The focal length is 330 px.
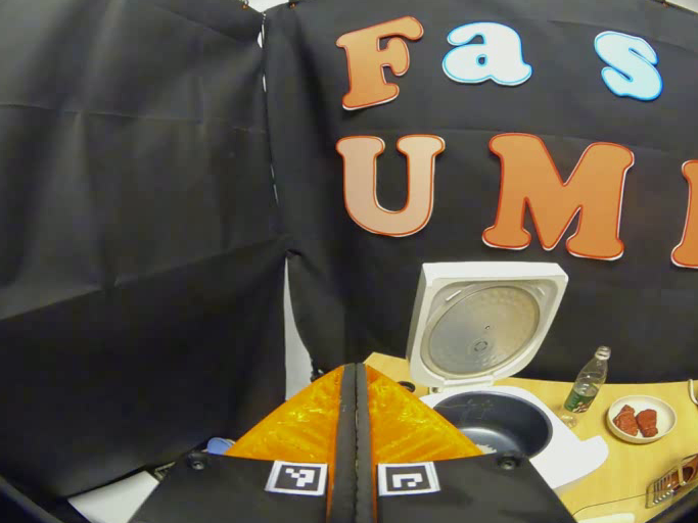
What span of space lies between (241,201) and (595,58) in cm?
108.5

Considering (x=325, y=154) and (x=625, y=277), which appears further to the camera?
(x=325, y=154)

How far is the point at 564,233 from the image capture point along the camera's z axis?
0.648 meters

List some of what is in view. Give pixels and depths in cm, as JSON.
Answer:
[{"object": "rice cooker", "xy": [504, 421], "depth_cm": 45.8}]

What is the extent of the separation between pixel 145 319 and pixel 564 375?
3.565 feet

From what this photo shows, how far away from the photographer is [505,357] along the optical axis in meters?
0.480

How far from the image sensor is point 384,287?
0.971 metres

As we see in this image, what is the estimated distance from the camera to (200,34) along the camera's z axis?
2.153ft

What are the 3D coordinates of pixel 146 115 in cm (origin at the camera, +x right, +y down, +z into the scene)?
(-48.2, -37.7, 58.9)

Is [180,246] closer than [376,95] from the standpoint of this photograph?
Yes

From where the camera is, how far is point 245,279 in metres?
0.938

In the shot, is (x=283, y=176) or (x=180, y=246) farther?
(x=283, y=176)

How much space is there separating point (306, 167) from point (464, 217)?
1.707ft

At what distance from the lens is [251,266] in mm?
955

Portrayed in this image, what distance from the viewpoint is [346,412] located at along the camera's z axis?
0.107 metres

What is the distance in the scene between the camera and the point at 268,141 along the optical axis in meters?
0.989

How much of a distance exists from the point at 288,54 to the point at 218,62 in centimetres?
26.5

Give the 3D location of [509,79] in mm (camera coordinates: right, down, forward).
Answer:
(397, -497, 610)
